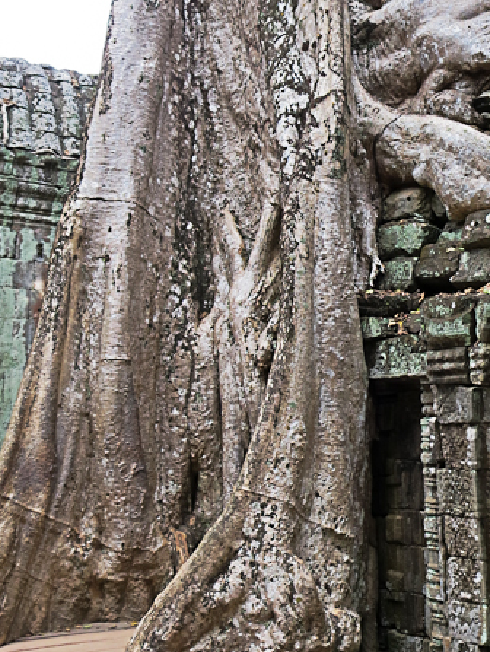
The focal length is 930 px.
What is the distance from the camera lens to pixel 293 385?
3536mm

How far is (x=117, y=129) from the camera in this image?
15.3ft

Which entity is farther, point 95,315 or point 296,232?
point 95,315

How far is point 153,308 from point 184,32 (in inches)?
61.7

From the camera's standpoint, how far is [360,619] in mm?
3562

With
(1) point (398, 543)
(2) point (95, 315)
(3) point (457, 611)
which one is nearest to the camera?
(3) point (457, 611)

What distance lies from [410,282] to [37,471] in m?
1.87

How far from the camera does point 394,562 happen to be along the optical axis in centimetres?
380

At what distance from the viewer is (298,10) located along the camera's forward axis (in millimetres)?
4220

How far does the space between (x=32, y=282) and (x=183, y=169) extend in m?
2.77

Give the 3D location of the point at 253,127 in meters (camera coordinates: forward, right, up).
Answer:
(4.65, 0.04, 1.00)

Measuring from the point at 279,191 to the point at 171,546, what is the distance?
168 cm

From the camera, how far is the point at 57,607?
4381 mm

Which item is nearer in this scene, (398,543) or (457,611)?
(457,611)

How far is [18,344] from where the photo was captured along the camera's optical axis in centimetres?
713

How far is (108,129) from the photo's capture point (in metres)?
4.66

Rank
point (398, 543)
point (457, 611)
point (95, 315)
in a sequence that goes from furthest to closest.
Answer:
point (95, 315) → point (398, 543) → point (457, 611)

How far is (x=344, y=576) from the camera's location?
3471mm

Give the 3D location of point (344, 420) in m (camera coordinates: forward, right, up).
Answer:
(3.58, 0.38, -0.36)

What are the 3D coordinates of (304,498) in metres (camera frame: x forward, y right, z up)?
(3.49, 0.22, -0.63)

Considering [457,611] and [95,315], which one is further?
[95,315]

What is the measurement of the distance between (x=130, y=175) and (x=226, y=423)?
1.34 meters

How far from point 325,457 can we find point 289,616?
1.98 feet
